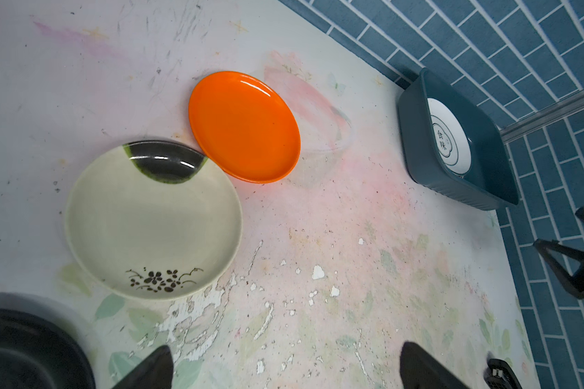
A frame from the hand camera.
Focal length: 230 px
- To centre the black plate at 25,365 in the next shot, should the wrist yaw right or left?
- Left.
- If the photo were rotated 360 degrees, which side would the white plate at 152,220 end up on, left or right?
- Left.
